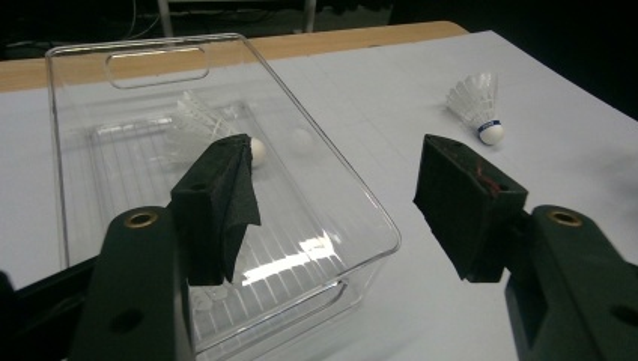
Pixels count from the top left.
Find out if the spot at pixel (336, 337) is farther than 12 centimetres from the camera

Yep

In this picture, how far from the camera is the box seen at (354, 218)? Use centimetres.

22.5 centimetres

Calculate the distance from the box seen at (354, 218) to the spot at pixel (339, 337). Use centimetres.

8.0 centimetres

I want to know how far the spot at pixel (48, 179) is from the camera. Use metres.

0.262 metres

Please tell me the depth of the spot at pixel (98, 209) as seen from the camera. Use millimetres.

251 millimetres

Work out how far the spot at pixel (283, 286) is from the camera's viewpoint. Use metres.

0.234 metres

